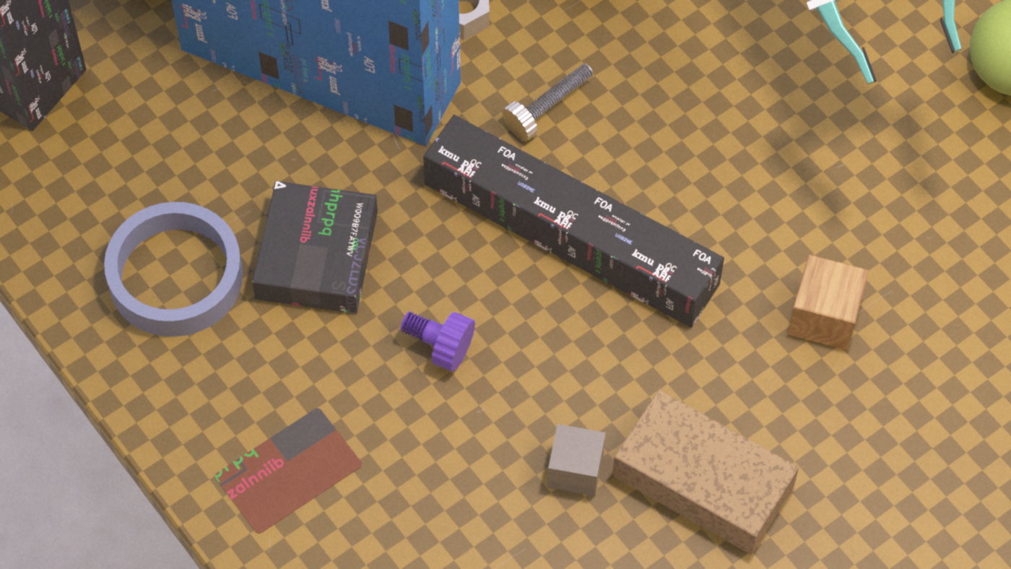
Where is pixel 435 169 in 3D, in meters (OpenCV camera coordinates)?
(-0.049, -0.081, 1.826)

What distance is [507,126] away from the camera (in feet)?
6.17

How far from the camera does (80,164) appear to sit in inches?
73.37

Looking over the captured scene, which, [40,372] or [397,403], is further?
[40,372]

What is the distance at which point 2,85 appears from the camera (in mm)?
1839

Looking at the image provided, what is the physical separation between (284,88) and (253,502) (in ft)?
1.06

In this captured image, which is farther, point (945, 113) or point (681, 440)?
point (945, 113)

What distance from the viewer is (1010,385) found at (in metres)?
1.78

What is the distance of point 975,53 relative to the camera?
186.4 centimetres

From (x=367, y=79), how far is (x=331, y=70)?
0.099ft

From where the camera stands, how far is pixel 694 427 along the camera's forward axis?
173.3 cm

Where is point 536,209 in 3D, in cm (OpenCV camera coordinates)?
(2.2, -5.2, 180.0)

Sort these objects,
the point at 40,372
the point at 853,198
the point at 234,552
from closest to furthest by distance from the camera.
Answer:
the point at 234,552, the point at 853,198, the point at 40,372

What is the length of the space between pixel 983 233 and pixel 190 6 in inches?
23.06

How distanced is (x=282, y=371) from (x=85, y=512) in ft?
2.23

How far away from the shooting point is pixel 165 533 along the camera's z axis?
2397mm

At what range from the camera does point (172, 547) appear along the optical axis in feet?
7.84

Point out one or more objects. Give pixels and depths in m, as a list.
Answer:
- box (573,220): 1.796 m
- block (576,460): 1.722 m
